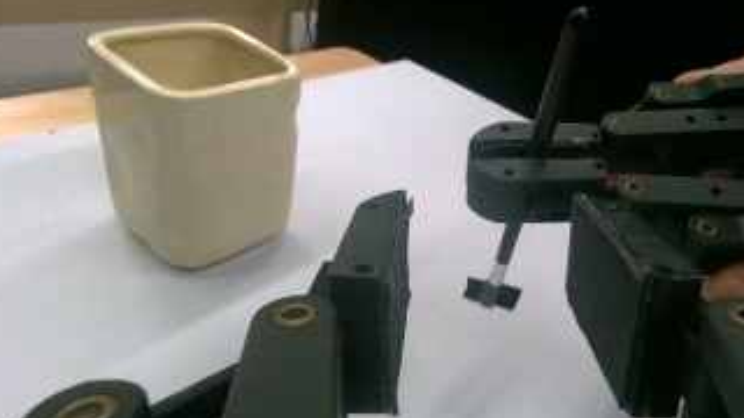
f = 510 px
Operator: Which is more close to camera, the thin black brush or the cream cup?
Robot: thin black brush
Operator: For a 9.4 in opening, is the cream cup narrow enough? (yes/no)
Robot: Yes.
Operator: The cream cup at (196,133) is how far from the thin black brush at (559,80) (inches)?
Robot: 6.5
